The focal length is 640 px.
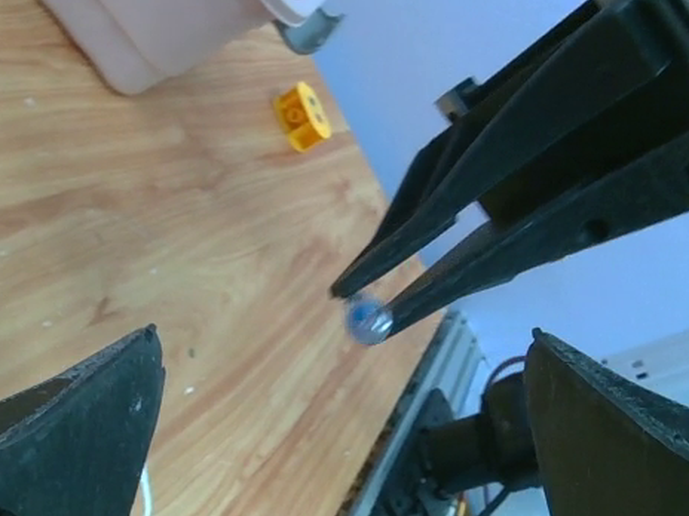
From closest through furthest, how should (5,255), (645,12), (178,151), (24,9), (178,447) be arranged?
(645,12)
(5,255)
(178,447)
(24,9)
(178,151)

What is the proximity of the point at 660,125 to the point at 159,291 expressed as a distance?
0.985 feet

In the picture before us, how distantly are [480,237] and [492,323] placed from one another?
2.262ft

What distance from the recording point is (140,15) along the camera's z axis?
0.392m

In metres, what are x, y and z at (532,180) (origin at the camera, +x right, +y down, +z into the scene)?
(0.063, -0.026, 0.214)

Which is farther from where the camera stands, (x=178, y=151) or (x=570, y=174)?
(x=178, y=151)

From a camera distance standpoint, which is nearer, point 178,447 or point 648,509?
point 648,509

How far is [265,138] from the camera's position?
60.1cm

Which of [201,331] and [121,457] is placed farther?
[201,331]

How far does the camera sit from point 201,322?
1.369ft

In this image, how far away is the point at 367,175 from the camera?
789mm

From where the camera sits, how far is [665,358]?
0.481 metres

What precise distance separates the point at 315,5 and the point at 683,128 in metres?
0.279

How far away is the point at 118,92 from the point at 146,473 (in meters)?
0.257

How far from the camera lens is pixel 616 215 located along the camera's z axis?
0.189m

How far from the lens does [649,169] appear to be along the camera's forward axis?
0.180 meters

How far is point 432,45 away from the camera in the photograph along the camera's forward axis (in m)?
0.788

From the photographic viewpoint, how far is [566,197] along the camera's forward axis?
7.58 inches

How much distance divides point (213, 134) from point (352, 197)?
9.10 inches

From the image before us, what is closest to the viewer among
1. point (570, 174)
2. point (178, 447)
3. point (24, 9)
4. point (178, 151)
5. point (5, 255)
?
point (570, 174)

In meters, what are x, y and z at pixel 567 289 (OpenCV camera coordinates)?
(0.290, 0.042, 0.828)

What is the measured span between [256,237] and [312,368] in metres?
0.113

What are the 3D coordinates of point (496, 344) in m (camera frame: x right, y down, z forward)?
(0.210, 0.120, 0.881)
